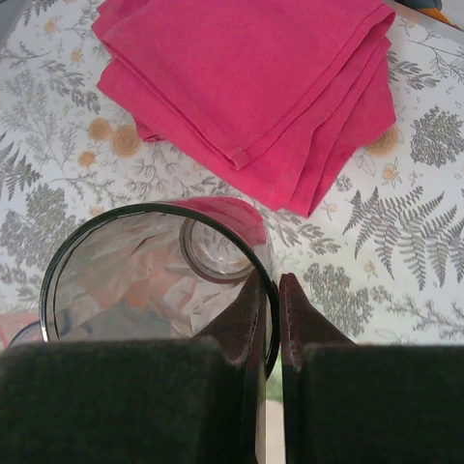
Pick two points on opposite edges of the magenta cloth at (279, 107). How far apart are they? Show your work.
Physical span ≈ 27.8 cm
Opposite edges: (125, 107), (392, 107)
Span in the image = 392 - 125 = 267 px
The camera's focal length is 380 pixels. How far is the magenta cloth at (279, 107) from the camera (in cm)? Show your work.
Distance = focal length · physical span / span in the image = 380 · 27.8 / 267 = 39.6 cm
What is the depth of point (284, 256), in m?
0.41
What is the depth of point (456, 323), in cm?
37.4
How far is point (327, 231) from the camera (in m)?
0.40
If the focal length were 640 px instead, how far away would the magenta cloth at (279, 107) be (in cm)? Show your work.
Distance = focal length · physical span / span in the image = 640 · 27.8 / 267 = 66.6 cm
